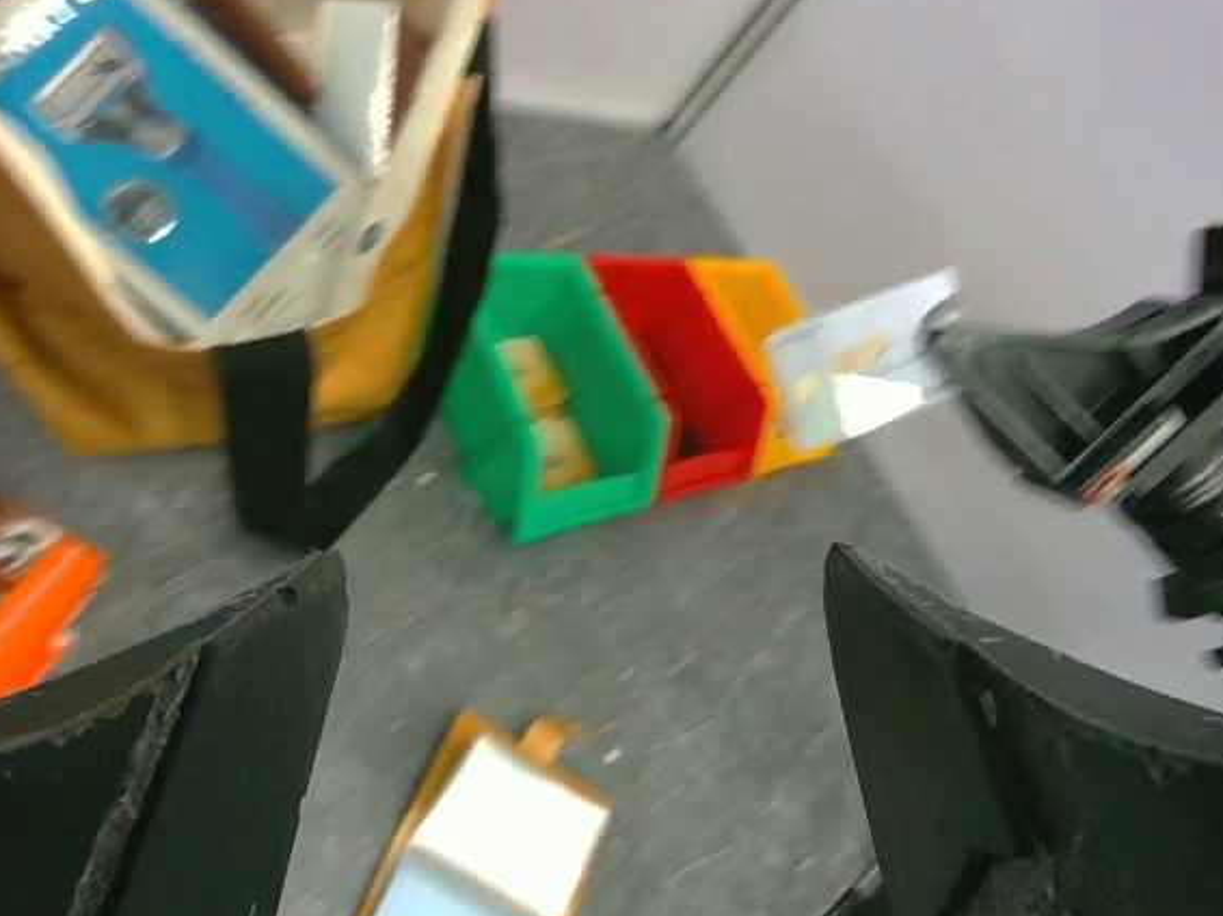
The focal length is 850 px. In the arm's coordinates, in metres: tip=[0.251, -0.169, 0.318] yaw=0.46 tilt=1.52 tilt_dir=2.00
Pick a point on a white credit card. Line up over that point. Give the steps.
White credit card: at (852, 368)
Where the gripper would land: (198, 875)
Offset right in the image ≈ 0.168 m
Offset up in the image ≈ 0.175 m
Image right, in the arm's axes = (cos(yaw), sin(yaw)) = (cos(0.46), sin(0.46)) = (0.896, 0.444)
Image up, in the arm's axes = (-sin(yaw), cos(yaw)) = (-0.444, 0.896)
Move = offset right * image right + offset up * image up = 0.168 * (0.896, 0.444) + 0.175 * (-0.444, 0.896) = (0.073, 0.231) m
Goal = tip + move = (0.251, -0.169) + (0.073, 0.231) = (0.324, 0.062) m
Distance to move = sqrt(0.073^2 + 0.231^2) = 0.242 m
Lined up before moving (within 0.02 m)? 0.242 >= 0.02, so no
